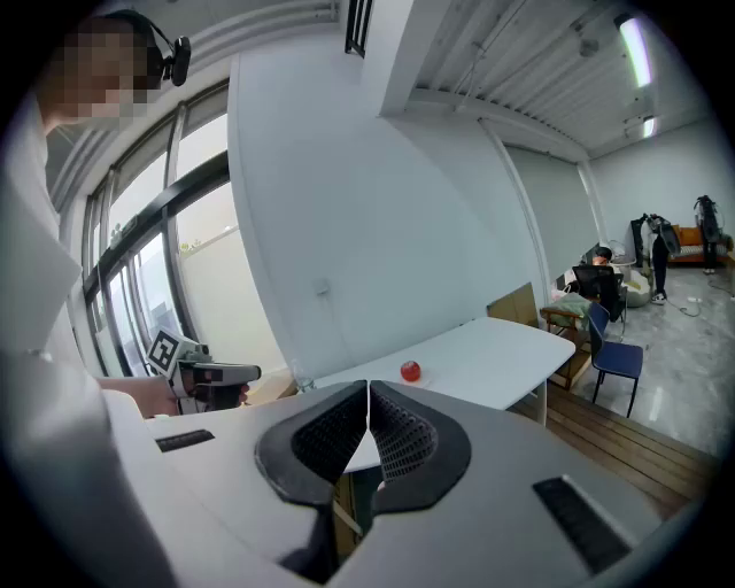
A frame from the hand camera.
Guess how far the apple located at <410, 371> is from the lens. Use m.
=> 0.609
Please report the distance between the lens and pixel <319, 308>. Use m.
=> 0.977
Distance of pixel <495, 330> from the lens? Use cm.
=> 73.7
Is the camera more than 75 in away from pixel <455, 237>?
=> no
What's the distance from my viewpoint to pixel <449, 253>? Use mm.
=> 1110
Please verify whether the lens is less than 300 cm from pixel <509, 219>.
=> yes
